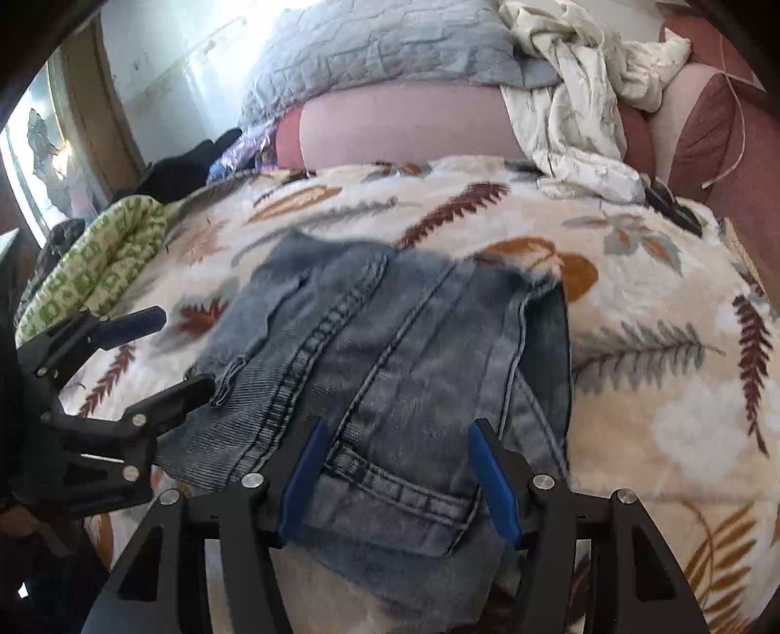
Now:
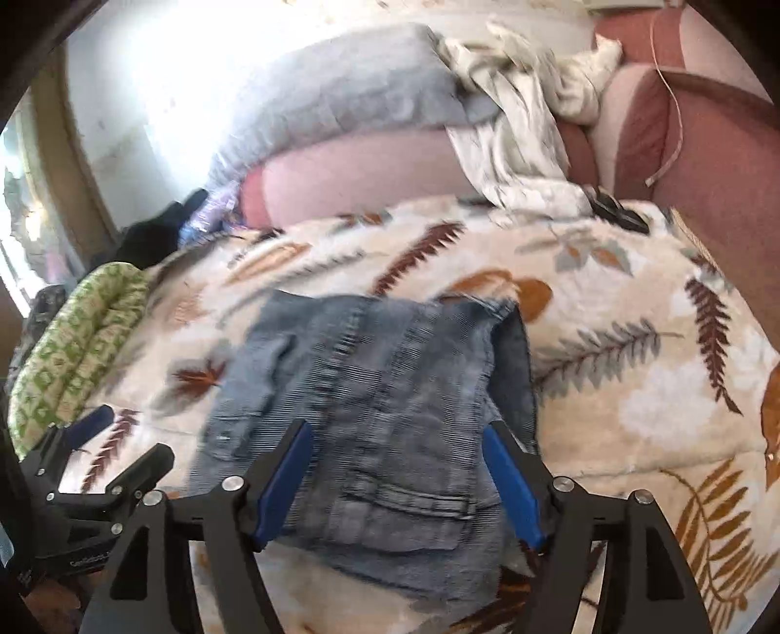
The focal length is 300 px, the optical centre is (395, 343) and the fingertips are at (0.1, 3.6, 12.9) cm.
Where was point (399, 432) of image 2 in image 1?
[404, 399]
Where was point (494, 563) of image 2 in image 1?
[484, 581]
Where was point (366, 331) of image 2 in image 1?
[386, 280]
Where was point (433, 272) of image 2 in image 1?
[470, 231]
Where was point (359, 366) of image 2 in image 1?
[371, 317]
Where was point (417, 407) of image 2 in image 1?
[429, 372]
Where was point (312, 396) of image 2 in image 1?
[311, 344]
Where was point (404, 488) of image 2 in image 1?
[396, 474]
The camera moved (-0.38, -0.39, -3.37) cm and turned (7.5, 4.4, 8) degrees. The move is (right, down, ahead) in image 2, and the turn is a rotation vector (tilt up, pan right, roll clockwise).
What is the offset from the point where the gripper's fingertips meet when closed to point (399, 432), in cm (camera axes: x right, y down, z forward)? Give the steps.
Same point in image 1: (404, 399)
Lens distortion: too large to triangulate
Depth by eye ≈ 16.4 cm
Right of the camera = (x - centre x) * depth / focal length = (399 - 395) * 16.4 / 300 = 0.2 cm
Down from the camera = (y - centre y) * depth / focal length = (432 - 343) * 16.4 / 300 = 4.9 cm
From the fingertips = (right, down, depth) - fingertips = (0.2, 4.9, 16.4) - (0.1, 3.6, 12.9) = (0.1, 1.3, 3.5) cm
Is that point where the fingertips would close? no
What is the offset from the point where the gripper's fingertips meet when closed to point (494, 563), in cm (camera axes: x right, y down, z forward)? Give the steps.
Same point in image 1: (484, 581)
Lens distortion: large, but it has little effect on this depth
Corrected for the turn = (484, 581) rotated by (-7.5, -4.4, -8) degrees = (506, 630)
Shift in y = 630 - 563 = 67 px
Pixels from centre = 630 - 343 = 287 px
Depth = (focal length * move down - pixels from centre * move ahead) / shift = (300 * (-0.39) - 287 * (-3.37)) / 67 = (-117 - (-967.19)) / 67 = 850.19 / 67 = 12.7 cm
Right of the camera ≈ 5.5 cm
Down from the camera ≈ 12.2 cm
From the fingertips = (right, down, depth) - fingertips = (5.5, 12.2, 12.7) - (0.1, 3.6, 12.9) = (5.4, 8.6, -0.2) cm
Is that point where the fingertips would close? no
